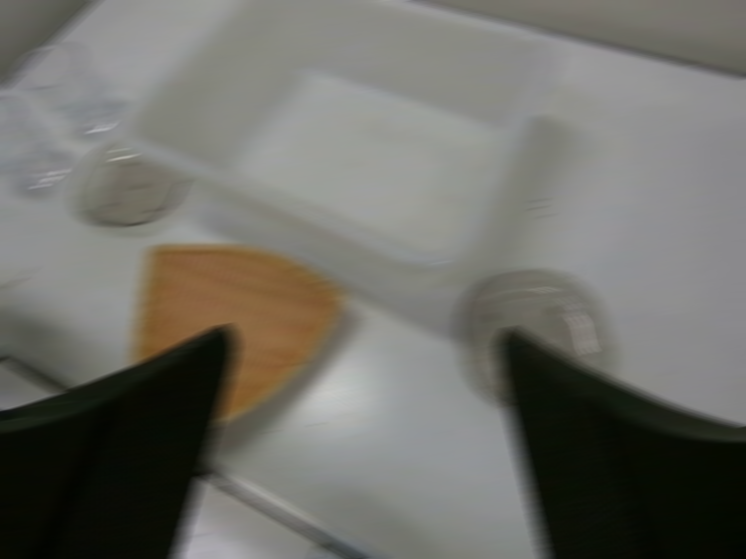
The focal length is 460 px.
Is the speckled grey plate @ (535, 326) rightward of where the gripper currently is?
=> Yes
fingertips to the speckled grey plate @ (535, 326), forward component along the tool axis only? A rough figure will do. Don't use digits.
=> Eighteen centimetres
